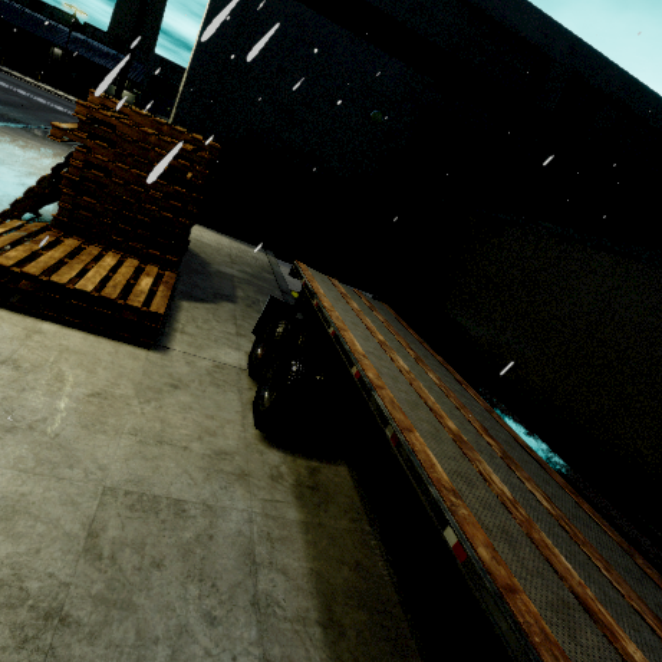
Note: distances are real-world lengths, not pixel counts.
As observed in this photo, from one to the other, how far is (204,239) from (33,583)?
11.7m

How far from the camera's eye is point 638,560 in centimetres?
349

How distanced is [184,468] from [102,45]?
8766 centimetres

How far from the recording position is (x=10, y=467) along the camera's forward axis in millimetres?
3520

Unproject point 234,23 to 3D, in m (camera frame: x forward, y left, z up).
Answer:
(13.34, 2.84, 9.14)

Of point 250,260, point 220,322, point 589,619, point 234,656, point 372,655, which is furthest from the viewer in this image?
point 250,260

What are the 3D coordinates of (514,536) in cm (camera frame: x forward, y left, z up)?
(285, -112, -125)

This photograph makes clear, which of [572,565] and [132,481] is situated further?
[132,481]

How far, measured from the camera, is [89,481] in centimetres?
371

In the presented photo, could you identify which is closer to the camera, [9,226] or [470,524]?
[470,524]

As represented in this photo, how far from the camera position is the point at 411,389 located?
455 cm

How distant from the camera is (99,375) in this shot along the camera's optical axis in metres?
5.08

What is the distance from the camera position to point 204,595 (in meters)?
3.24

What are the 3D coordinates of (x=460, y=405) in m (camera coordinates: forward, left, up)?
(4.90, -1.38, -0.79)

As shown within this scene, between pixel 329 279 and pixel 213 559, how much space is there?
5.41 meters

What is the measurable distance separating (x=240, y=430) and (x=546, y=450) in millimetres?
7361

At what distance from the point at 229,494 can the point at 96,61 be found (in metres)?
79.6

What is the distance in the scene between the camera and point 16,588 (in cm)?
278

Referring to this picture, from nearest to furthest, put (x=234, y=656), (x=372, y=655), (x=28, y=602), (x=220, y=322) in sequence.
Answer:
1. (x=28, y=602)
2. (x=234, y=656)
3. (x=372, y=655)
4. (x=220, y=322)

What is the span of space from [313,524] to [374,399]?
143 cm

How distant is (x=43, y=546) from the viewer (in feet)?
10.1

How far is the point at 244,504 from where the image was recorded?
4.20m

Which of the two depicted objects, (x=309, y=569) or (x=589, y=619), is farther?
(x=309, y=569)
